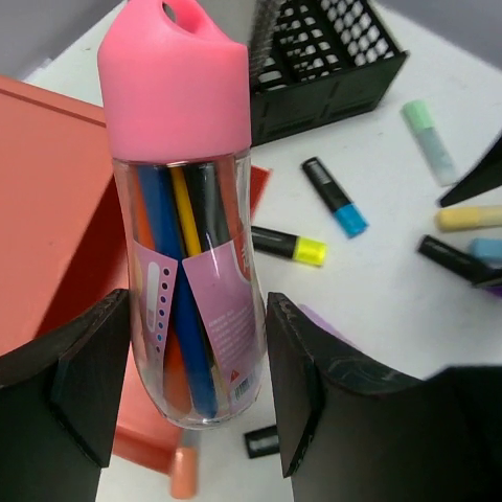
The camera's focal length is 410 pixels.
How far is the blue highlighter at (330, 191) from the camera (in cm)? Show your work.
Real span: about 10.7 cm
Edge pixels: (308, 159), (360, 233)
Span in pixels = sqrt((360 - 308)^2 + (233 - 159)^2) = 90 px
Depth = focal length * real span / span in pixels = 410 * 10.7 / 90 = 48.7 cm
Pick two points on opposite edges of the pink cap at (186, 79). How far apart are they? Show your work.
Real span: about 4.0 cm
Edge pixels: (100, 83), (247, 77)
Span in pixels = sqrt((247 - 100)^2 + (83 - 77)^2) = 147 px
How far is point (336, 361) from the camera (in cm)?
8.3
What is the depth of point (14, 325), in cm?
21.4
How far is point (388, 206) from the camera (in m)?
0.49
